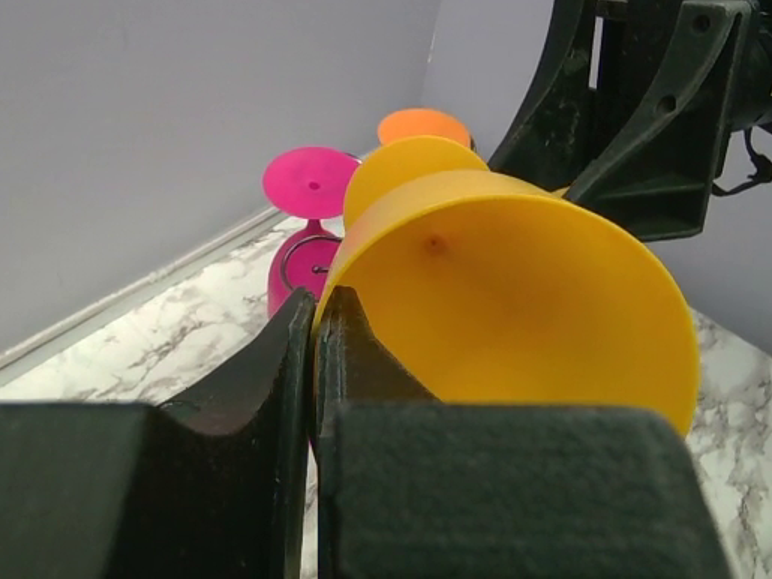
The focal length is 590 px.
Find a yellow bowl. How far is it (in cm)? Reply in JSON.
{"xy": [505, 294], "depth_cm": 18.5}
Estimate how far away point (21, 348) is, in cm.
68.8
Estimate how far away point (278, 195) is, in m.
0.414
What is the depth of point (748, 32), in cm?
23.1
